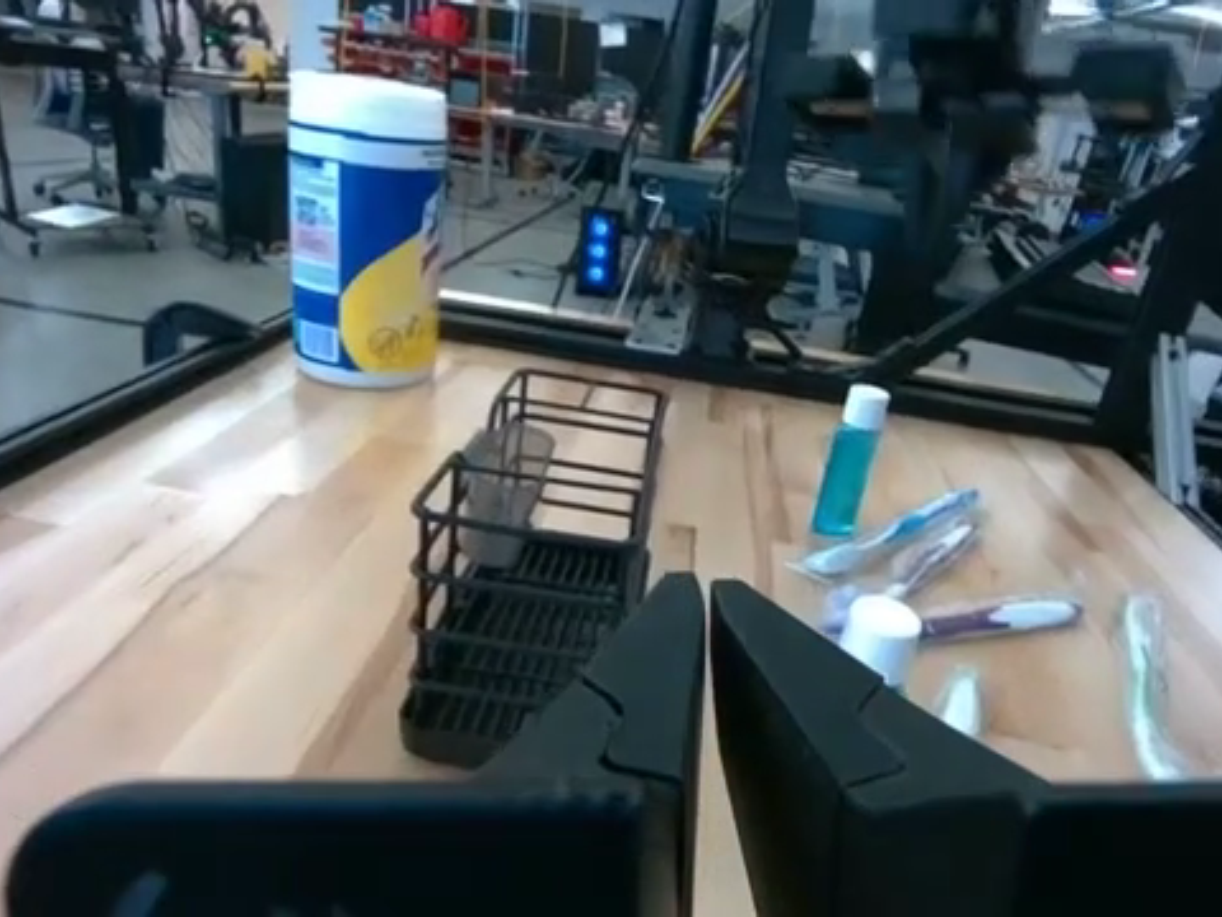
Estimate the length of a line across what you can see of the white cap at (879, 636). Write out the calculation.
Physical size ≈ 2.4 cm
Endpoints: (846, 622), (916, 653)
Size in the image = √((916 − 846)² + (653 − 622)²) = 77 px
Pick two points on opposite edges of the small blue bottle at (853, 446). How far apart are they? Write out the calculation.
Physical size ≈ 10.0 cm
Endpoints: (830, 535), (870, 385)
Size in the image = √((870 − 830)² + (535 − 385)²) = 155 px
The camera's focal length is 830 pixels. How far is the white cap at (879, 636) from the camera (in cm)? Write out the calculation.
Depth = focal length × physical size ÷ size in the image = 830 × 2.4 ÷ 77 = 25.9 cm
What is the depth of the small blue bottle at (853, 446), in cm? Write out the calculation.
Depth = focal length × physical size ÷ size in the image = 830 × 10.0 ÷ 155 = 53.5 cm
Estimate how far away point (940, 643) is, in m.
0.440
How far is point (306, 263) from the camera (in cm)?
62.6
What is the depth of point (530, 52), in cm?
414.3
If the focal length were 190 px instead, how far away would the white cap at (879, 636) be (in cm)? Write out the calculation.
Depth = focal length × physical size ÷ size in the image = 190 × 2.4 ÷ 77 = 5.9 cm
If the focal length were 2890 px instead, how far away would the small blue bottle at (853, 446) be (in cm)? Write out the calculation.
Depth = focal length × physical size ÷ size in the image = 2890 × 10.0 ÷ 155 = 186.5 cm
